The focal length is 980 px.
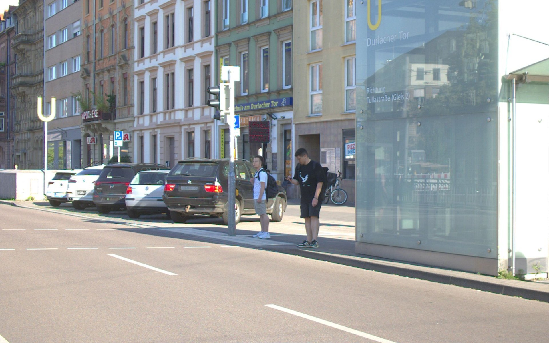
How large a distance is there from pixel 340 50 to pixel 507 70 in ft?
90.2

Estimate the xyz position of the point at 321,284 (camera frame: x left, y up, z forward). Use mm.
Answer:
(-628, -1480, 12492)

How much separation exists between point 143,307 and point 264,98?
36889 millimetres

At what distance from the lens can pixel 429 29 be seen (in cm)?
1392

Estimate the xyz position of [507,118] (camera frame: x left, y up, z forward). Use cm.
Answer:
(-297, 62, 1239)

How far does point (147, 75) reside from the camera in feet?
208

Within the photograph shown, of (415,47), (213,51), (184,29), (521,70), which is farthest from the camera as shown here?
(184,29)

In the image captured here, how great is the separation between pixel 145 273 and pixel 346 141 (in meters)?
26.7

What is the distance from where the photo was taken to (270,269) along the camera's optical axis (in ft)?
46.5

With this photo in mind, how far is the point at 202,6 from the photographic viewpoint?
2139 inches

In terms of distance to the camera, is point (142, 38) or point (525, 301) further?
point (142, 38)

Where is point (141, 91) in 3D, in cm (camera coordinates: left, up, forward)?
(855, 500, 6414)

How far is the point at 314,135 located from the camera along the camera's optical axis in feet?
140

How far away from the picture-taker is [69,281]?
12.2m

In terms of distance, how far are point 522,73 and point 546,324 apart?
4.00m

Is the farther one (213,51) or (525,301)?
(213,51)

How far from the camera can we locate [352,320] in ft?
31.6

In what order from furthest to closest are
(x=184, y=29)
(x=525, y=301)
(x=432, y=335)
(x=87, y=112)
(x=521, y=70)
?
(x=87, y=112)
(x=184, y=29)
(x=521, y=70)
(x=525, y=301)
(x=432, y=335)

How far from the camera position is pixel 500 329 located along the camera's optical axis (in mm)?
9218

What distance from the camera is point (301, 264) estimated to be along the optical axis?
14829mm

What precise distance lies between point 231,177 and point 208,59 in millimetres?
28983

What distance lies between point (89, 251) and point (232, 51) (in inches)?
1376

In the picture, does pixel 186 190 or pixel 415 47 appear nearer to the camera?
pixel 415 47
